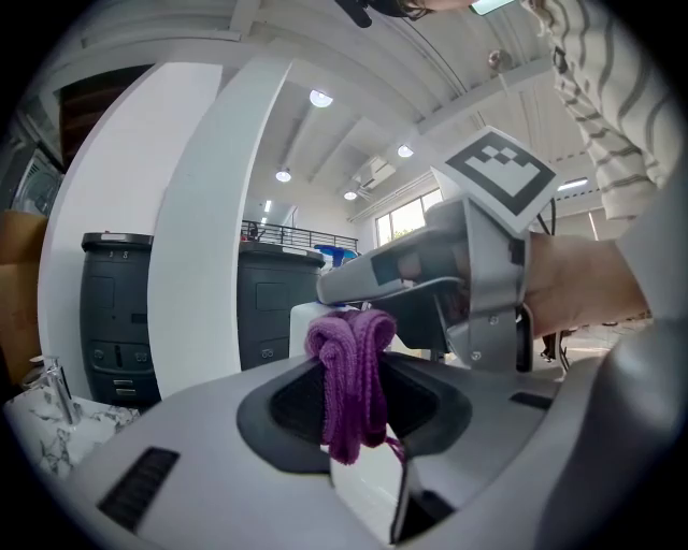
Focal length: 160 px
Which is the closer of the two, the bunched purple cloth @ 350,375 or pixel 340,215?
The nearer one is the bunched purple cloth @ 350,375.

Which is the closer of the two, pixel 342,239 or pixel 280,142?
The nearer one is pixel 280,142.

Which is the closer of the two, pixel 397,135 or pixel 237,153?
The nearer one is pixel 237,153.

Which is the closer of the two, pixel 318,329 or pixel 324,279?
The nearer one is pixel 318,329.

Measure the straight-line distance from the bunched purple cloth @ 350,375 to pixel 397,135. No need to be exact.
Close to 199 cm.

